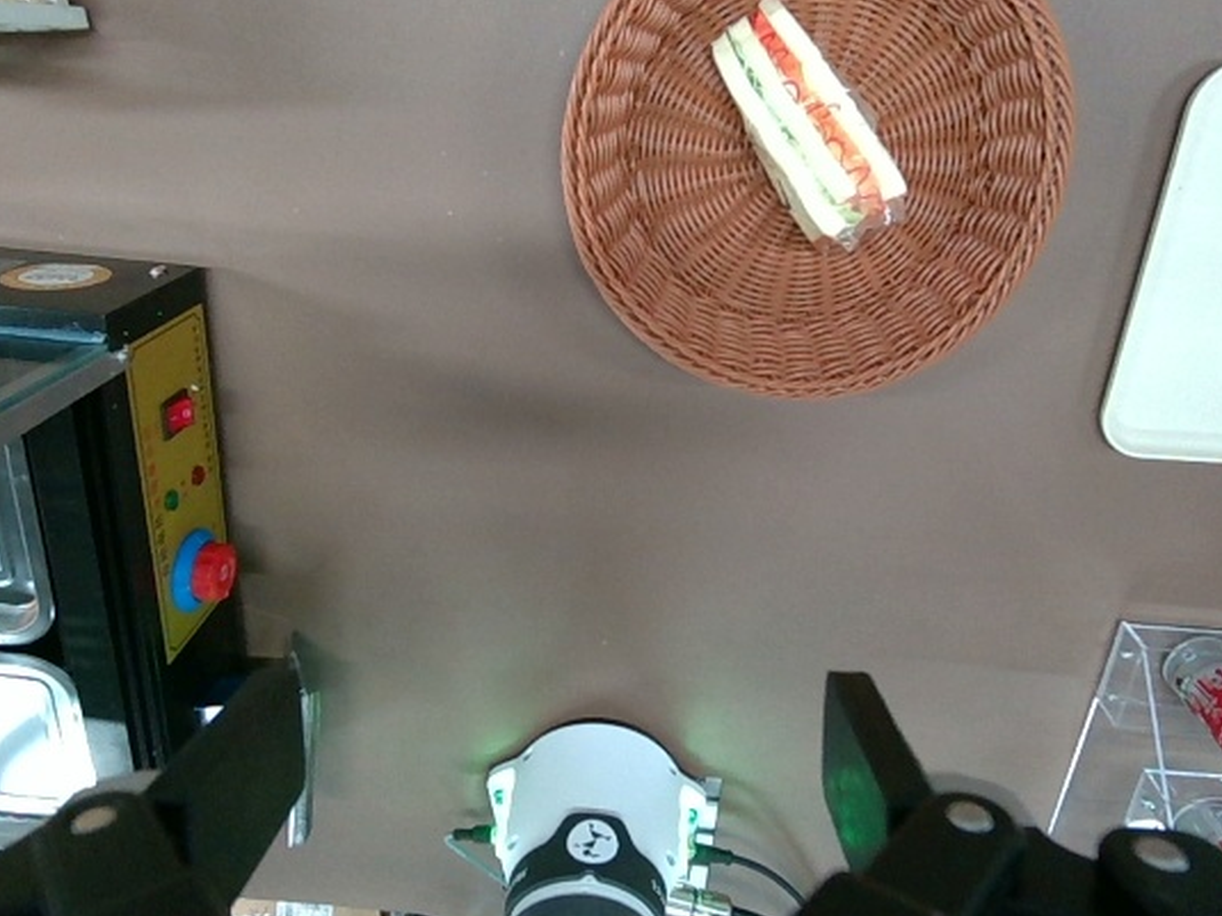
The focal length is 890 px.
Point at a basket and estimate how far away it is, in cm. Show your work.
Pixel: (917, 5)
Edge pixels: (563, 137), (1070, 137)
Size in the image = 1070 - 563 = 507 px
Actual size ≈ 28.9 cm
Distance = focal length · actual size / size in the image = 890 · 28.9 / 507 = 50.7 cm
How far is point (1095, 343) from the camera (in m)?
0.604
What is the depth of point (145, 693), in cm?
59.1
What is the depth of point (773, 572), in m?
0.683
